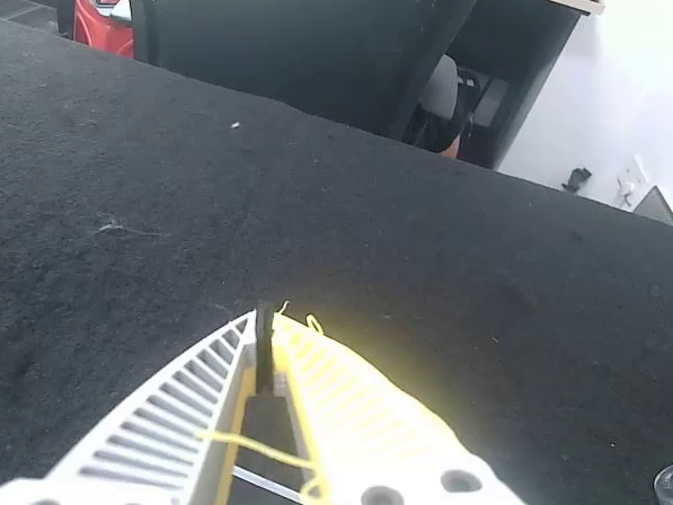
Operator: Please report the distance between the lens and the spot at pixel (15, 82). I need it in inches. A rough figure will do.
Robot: Looks like 18 inches.
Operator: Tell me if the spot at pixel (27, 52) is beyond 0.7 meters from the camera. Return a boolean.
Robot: False
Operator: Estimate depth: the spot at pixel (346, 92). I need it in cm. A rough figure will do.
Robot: The camera is 81 centimeters from the spot at pixel (346, 92).
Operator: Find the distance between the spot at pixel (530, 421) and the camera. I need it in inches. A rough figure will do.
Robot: 11 inches from the camera.
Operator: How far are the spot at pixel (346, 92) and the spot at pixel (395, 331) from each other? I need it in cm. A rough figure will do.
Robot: That's roughly 58 centimeters.
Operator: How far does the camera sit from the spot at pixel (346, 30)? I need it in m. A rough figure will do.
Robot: Maybe 0.74 meters.
